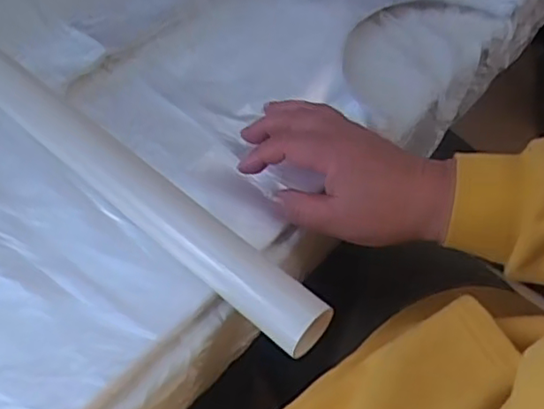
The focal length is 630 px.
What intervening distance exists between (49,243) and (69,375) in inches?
4.15

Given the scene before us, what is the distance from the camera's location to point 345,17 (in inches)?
23.59

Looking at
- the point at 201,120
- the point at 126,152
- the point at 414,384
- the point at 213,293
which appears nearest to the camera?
the point at 414,384

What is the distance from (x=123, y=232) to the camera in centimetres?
45.1

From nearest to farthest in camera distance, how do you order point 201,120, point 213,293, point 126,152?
point 213,293 → point 126,152 → point 201,120

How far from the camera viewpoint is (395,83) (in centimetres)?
60.8

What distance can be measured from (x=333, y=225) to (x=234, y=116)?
149 millimetres

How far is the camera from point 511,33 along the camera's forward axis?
1.953ft

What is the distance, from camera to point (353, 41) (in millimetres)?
573

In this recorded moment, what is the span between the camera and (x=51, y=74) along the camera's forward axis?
543 mm

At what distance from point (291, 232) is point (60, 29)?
0.996 ft

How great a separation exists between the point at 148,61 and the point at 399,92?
241 mm

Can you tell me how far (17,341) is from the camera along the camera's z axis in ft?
1.333

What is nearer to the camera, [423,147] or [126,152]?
[126,152]

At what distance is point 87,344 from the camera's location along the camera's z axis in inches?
15.83

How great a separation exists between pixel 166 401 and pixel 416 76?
0.377 metres

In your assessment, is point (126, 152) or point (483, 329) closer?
point (483, 329)

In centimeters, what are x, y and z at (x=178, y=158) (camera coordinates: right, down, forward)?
(-7.2, -3.5, 48.4)

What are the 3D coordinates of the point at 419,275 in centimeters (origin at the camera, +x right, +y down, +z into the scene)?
(11.1, 5.4, 48.3)

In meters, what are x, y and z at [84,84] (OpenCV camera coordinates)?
(-0.165, -0.106, 0.549)

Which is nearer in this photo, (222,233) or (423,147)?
(222,233)

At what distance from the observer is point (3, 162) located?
1.580 feet

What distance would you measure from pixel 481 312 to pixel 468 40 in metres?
0.298
